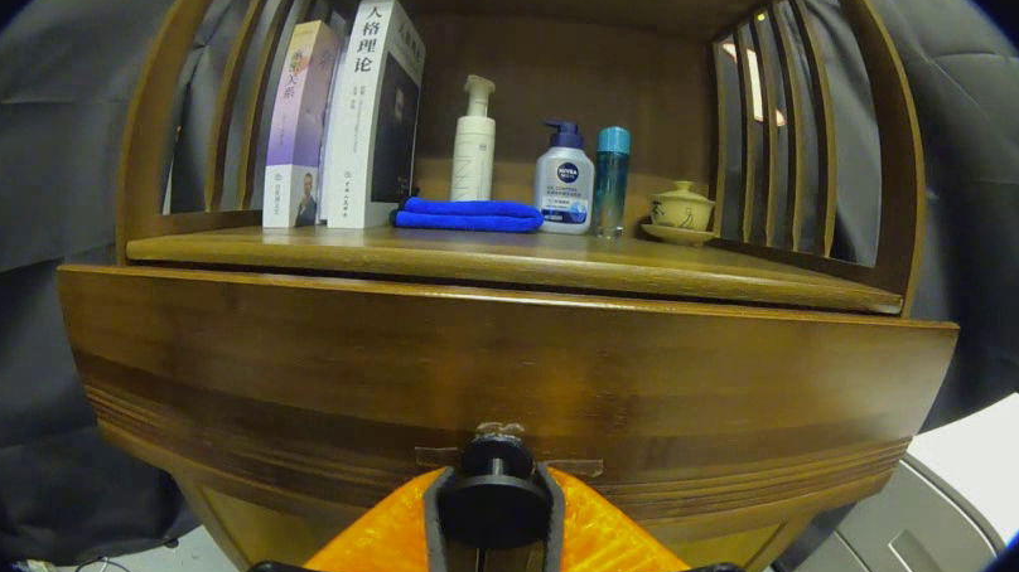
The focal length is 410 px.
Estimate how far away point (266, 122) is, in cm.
33.4
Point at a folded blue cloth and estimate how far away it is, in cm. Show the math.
Position in the image: (468, 211)
Endpoints: (395, 211), (542, 219)
Size in the image = √((542 - 395)² + (219 - 211)²) = 147 px
Real size ≈ 13.5 cm
Distance from the camera = focal length × real size / size in the image = 410 × 13.5 / 147 = 37.7 cm
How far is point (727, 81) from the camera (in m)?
0.425
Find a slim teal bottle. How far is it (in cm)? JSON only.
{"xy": [612, 180], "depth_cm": 41.8}
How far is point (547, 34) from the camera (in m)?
0.455
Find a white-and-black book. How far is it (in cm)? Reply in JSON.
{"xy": [376, 114], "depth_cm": 31.1}
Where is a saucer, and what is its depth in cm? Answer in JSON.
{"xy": [677, 236], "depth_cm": 42.4}
